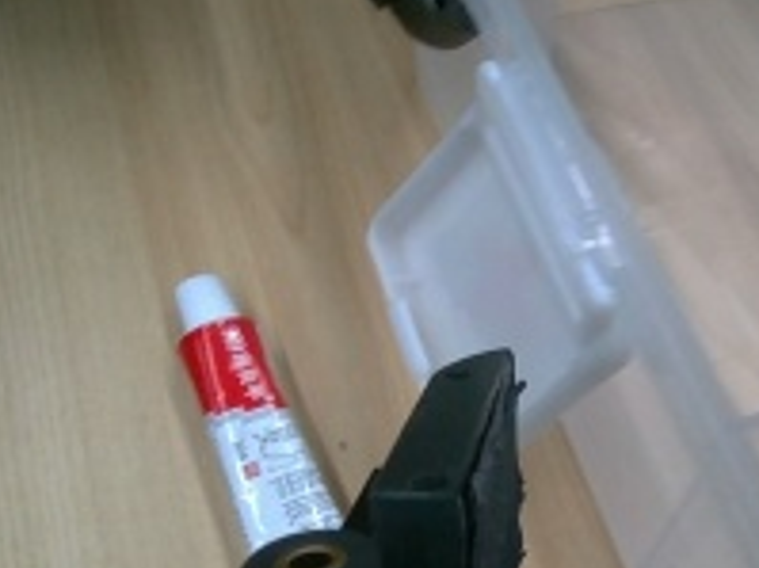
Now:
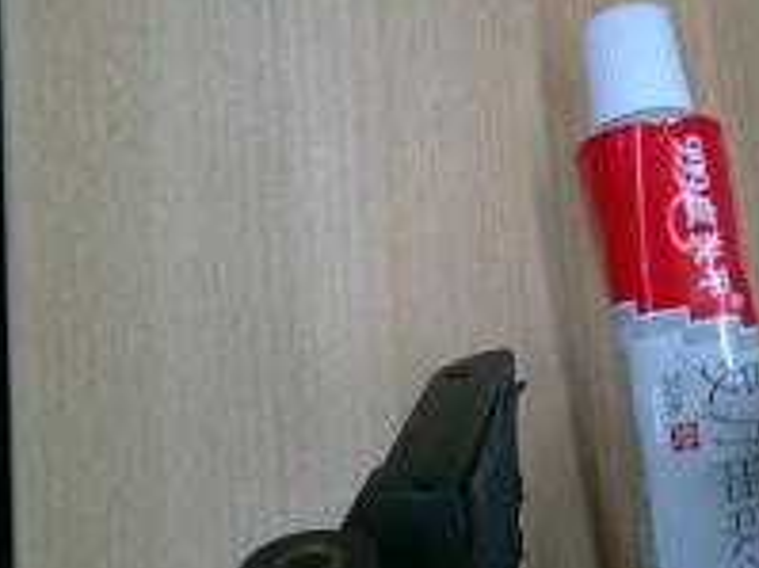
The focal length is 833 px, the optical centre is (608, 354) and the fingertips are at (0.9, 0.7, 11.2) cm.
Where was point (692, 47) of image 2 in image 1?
[251, 296]
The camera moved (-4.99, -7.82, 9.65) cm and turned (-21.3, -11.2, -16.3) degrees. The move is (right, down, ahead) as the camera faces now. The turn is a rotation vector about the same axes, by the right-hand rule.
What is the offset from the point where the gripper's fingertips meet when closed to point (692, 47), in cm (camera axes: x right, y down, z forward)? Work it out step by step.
Match in image 1: (251, 296)
Lens distortion: small
Without the rotation = (251, 296) rotated by (21.3, 11.2, 16.3) degrees = (477, -107)
Disparity in x = 477 − 692 = -215 px
Pixels from centre = 477 − 608 = -131 px
Depth = (focal length × move right − pixels from centre × move ahead) ÷ disparity = (833 × (-4.99) − (-131) × 9.65) ÷ (-215) = (-4156.67 − (-1264.15)) ÷ (-215) = -2892.52 ÷ (-215) = 13.5 cm
Right of the camera = (x − centre x) × depth ÷ focal length = (692 − 608) × 13.5 ÷ 833 = 1.4 cm
Down from the camera = (y − centre y) × depth ÷ focal length = (47 − 354) × 13.5 ÷ 833 = -5.0 cm
From the fingertips = (right, down, depth) − fingertips = (1.4, -5.0, 13.5) − (0.9, 0.7, 11.2) = (0.5, -5.7, 2.3) cm
Would the fingertips close on that exact spot? no
